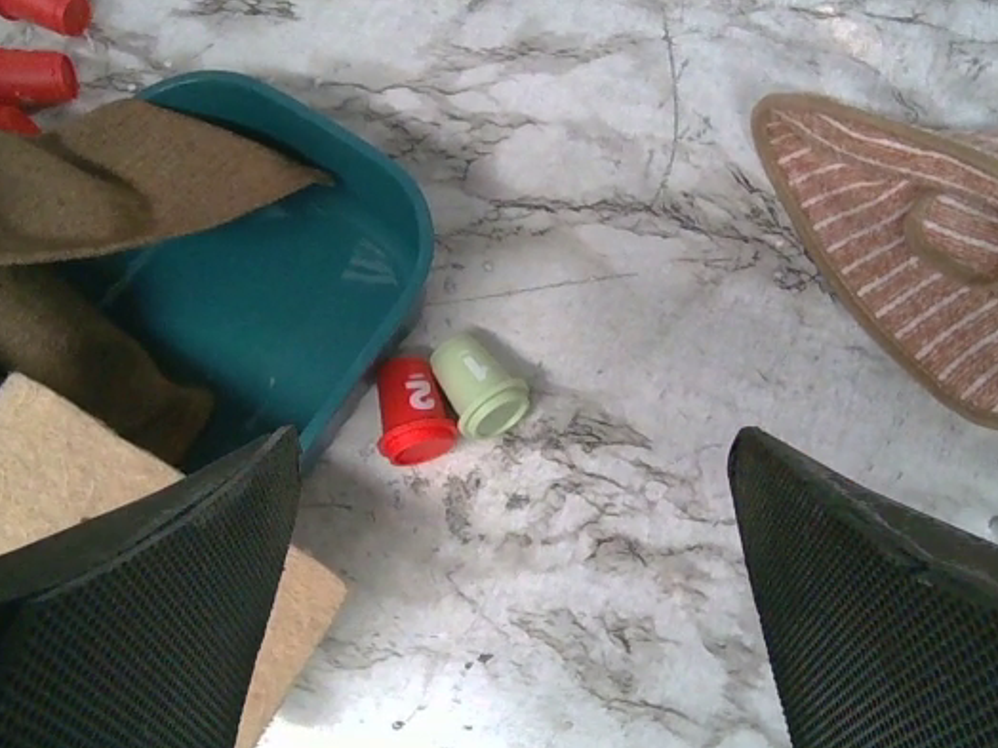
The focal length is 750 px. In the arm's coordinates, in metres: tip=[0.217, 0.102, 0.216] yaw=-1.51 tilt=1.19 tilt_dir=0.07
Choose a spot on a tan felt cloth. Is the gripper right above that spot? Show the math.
Tan felt cloth: pixel (976, 248)
Where the gripper would land: (521, 540)
Offset right in the image ≈ 0.206 m
Offset up in the image ≈ 0.124 m
Image right, in the arm's axes = (cos(yaw), sin(yaw)) = (cos(-1.51), sin(-1.51)) = (0.061, -0.998)
Image up, in the arm's axes = (-sin(yaw), cos(yaw)) = (0.998, 0.061)
Move = offset right * image right + offset up * image up = 0.206 * (0.061, -0.998) + 0.124 * (0.998, 0.061) = (0.136, -0.198) m
New position = tip + move = (0.217, 0.102) + (0.136, -0.198) = (0.353, -0.096) m
Length of the move = sqrt(0.136^2 + (-0.198)^2) = 0.240 m
Lined up (within 0.02 m)? 0.240 >= 0.02, so no
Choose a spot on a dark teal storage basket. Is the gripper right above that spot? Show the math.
Dark teal storage basket: pixel (275, 309)
Where the gripper would land: (521, 540)
Offset right in the image ≈ -0.124 m
Offset up in the image ≈ 0.113 m
Image right, in the arm's axes = (cos(yaw), sin(yaw)) = (cos(-1.51), sin(-1.51)) = (0.061, -0.998)
Image up, in the arm's axes = (-sin(yaw), cos(yaw)) = (0.998, 0.061)
Move = offset right * image right + offset up * image up = -0.124 * (0.061, -0.998) + 0.113 * (0.998, 0.061) = (0.105, 0.131) m
New position = tip + move = (0.217, 0.102) + (0.105, 0.131) = (0.322, 0.233) m
Length of the move = sqrt(0.105^2 + 0.131^2) = 0.168 m
Lined up (within 0.02 m)? 0.168 >= 0.02, so no
